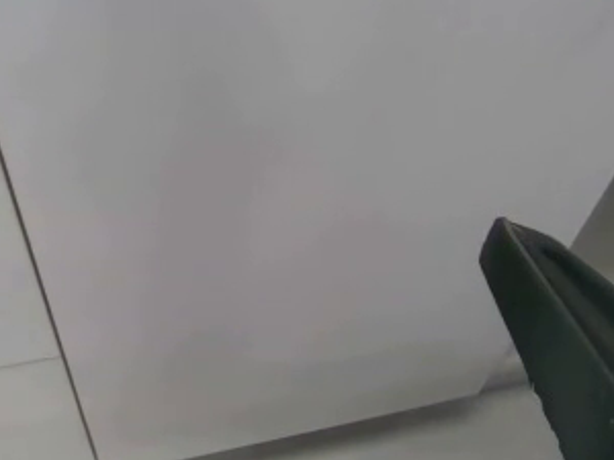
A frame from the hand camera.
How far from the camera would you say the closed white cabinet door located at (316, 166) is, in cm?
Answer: The range from the camera to the closed white cabinet door located at (316, 166) is 38.6 cm.
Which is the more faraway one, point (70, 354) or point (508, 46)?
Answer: Comparing how far point (70, 354) and point (508, 46) are from the camera, the farther is point (70, 354).
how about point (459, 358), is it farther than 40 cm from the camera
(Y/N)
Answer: Y.
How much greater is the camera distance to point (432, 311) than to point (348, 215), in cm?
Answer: Relative to the camera, point (432, 311) is deeper than point (348, 215) by 13.3 cm.
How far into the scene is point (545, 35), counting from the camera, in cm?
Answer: From the viewpoint of this photo, point (545, 35) is 37.5 cm away.
